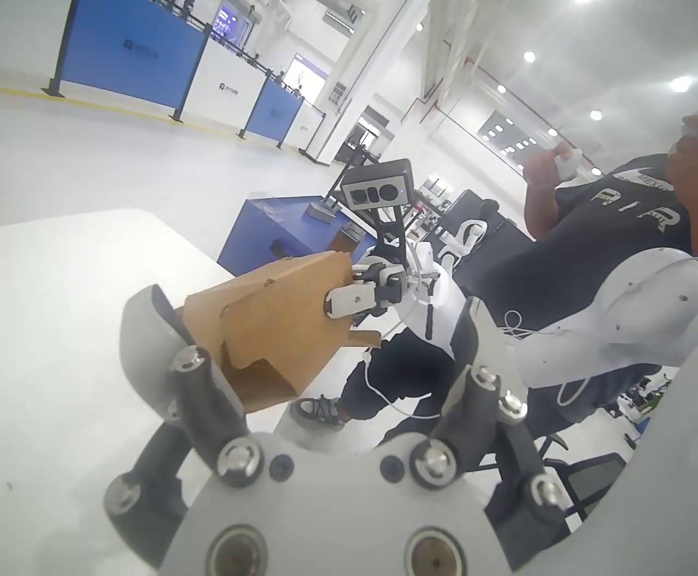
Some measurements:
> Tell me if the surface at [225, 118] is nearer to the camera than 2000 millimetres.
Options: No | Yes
No
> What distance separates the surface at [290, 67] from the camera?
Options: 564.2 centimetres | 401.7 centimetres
564.2 centimetres
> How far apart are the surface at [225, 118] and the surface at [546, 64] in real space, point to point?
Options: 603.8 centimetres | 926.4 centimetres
603.8 centimetres
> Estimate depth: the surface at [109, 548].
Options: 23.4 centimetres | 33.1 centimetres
23.4 centimetres
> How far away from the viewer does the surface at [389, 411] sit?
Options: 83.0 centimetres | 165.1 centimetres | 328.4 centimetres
165.1 centimetres
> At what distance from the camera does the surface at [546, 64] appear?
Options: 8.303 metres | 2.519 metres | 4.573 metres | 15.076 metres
4.573 metres
